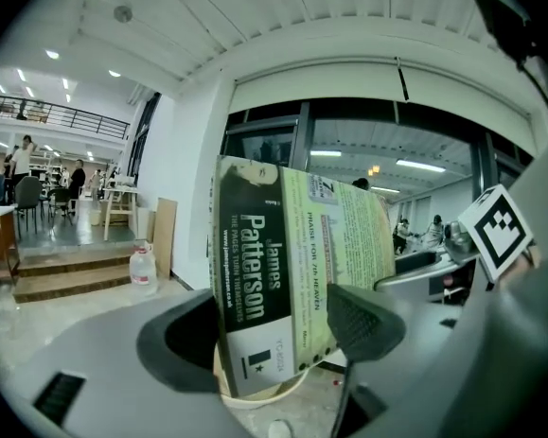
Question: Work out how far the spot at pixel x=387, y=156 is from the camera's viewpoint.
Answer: The spot at pixel x=387, y=156 lies at roughly 2611 millimeters from the camera.

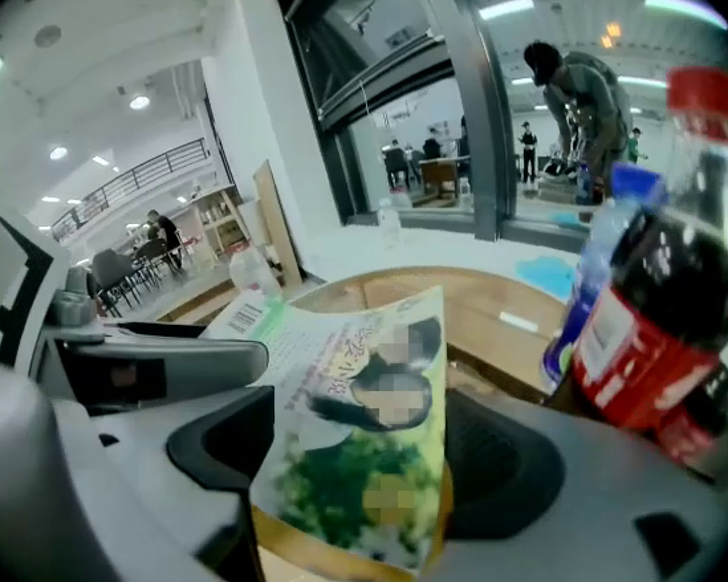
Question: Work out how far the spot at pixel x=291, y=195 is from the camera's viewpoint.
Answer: The spot at pixel x=291, y=195 lies at roughly 1086 millimeters from the camera.

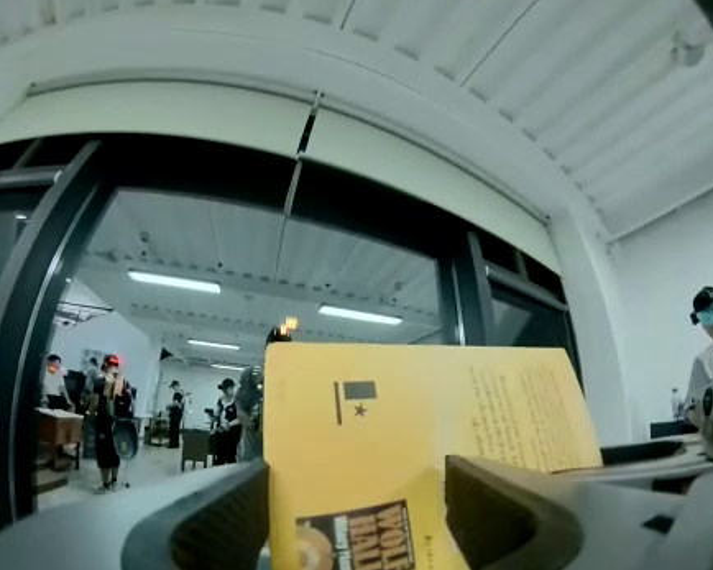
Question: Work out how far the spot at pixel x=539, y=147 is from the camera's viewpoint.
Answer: The spot at pixel x=539, y=147 lies at roughly 1464 millimeters from the camera.

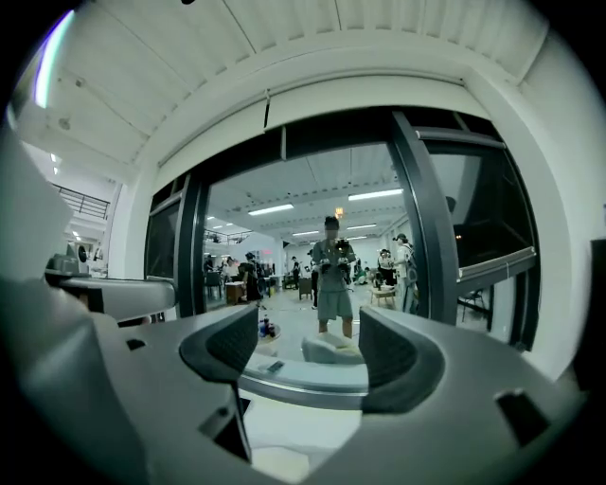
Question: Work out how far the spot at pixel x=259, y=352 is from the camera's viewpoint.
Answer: The spot at pixel x=259, y=352 lies at roughly 1149 millimeters from the camera.

